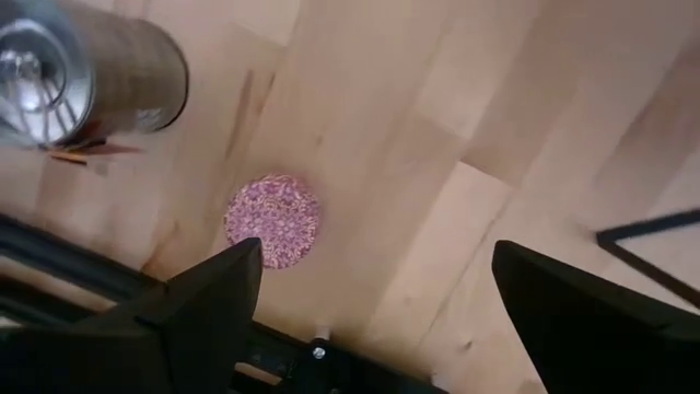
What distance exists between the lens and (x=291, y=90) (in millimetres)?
247

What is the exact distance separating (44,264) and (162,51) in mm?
194

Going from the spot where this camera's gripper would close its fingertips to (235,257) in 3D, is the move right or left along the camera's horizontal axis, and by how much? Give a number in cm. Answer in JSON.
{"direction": "left", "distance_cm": 3.9}

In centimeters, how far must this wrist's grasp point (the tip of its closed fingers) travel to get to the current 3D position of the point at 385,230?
16.2

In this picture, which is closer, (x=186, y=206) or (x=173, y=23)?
(x=173, y=23)

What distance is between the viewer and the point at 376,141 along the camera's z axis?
0.828ft

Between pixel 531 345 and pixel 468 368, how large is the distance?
24.1 centimetres

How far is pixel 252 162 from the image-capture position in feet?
0.86

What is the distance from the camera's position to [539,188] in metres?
0.25

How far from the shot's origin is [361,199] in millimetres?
265

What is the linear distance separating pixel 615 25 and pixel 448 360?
10.66 inches

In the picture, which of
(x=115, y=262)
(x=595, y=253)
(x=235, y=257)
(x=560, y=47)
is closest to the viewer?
(x=235, y=257)

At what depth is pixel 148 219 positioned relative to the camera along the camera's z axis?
28.0 centimetres

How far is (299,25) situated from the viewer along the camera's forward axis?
235mm

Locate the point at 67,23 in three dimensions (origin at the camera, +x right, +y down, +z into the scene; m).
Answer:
(-0.128, -0.078, 0.160)

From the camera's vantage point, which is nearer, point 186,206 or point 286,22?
point 286,22

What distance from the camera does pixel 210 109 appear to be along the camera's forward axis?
10.01 inches

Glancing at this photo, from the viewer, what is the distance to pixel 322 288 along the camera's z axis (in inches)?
11.28

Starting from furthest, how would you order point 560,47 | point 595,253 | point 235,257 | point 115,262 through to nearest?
point 115,262
point 595,253
point 560,47
point 235,257

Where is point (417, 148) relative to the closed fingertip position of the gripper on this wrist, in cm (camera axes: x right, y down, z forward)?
(3.8, -5.2, 14.3)

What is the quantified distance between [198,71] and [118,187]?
0.11 metres

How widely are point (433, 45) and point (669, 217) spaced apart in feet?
0.69

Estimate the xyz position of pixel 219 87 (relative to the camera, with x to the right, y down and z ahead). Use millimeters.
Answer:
(-91, -76, 249)

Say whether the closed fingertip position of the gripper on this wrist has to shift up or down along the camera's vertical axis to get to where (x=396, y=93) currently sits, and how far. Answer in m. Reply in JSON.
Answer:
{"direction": "up", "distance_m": 0.088}

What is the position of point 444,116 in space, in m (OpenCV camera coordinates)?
(0.066, -0.054, 0.245)

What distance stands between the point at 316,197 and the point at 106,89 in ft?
0.47
